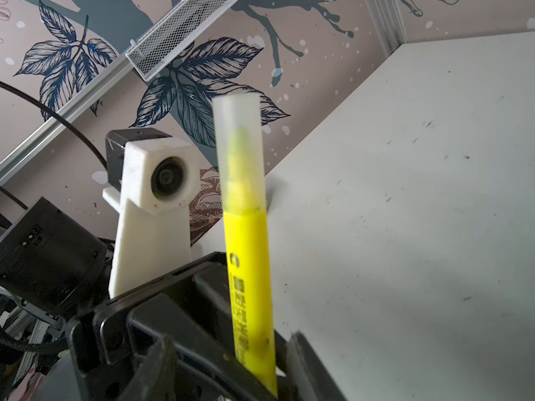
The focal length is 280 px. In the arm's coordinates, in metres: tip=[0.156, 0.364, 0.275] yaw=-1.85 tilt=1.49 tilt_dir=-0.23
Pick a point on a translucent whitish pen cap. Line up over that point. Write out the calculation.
Translucent whitish pen cap: pixel (236, 109)
Where the gripper would land: (251, 367)
Offset right in the picture ~ 0.038 m, after correcting for the viewing angle (in raw pixels, the point is left of the landing spot)
Offset up in the picture ~ 0.030 m
Picture right, in the arm's axes = (cos(yaw), sin(yaw)) = (cos(-1.85), sin(-1.85)) = (-0.276, -0.961)
Picture up, in the arm's axes = (-sin(yaw), cos(yaw)) = (0.961, -0.276)
Move = offset right * picture right + offset up * picture up = 0.038 * (-0.276, -0.961) + 0.030 * (0.961, -0.276) = (0.018, -0.045) m
Target = tip + move = (0.156, 0.364) + (0.018, -0.045) = (0.174, 0.319) m
Distance to move = sqrt(0.018**2 + (-0.045)**2) = 0.048 m
Lined up to begin with (within 0.02 m)? 0.048 >= 0.02, so no
